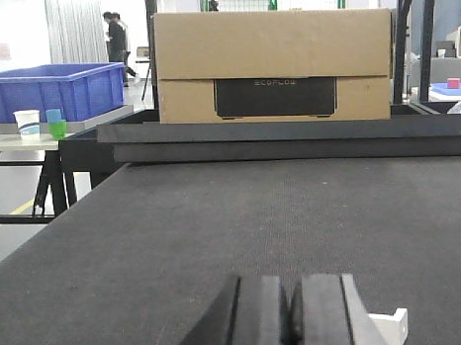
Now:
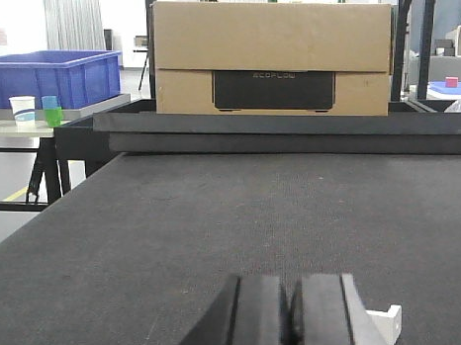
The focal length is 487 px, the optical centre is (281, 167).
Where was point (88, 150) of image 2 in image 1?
[93, 162]
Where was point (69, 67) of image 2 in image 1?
[72, 80]
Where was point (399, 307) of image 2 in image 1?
[405, 311]
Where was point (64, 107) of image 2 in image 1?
[68, 119]
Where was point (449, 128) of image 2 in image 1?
[452, 129]
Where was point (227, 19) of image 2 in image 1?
[227, 28]
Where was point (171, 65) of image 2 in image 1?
[173, 76]
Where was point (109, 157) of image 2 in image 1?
[114, 168]
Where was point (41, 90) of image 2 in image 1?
[45, 103]
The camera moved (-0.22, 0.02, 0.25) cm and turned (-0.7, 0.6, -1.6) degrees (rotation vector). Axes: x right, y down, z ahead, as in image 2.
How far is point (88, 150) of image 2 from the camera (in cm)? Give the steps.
Same point in image 1: (93, 162)
Lens distortion: small
Without the rotation = (93, 162) rotated by (0.7, -0.6, 1.6) degrees = (87, 151)
Disparity in x = 87 - 88 = -1 px, too small to triangulate
Estimated depth ≈ 133.4 cm
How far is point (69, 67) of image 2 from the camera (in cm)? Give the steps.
Same point in image 1: (72, 80)
Lens distortion: small
Without the rotation = (72, 80) rotated by (0.7, -0.6, 1.6) degrees = (68, 68)
Disparity in x = 68 - 69 = -1 px, too small to triangulate
Estimated depth ≈ 147.9 cm
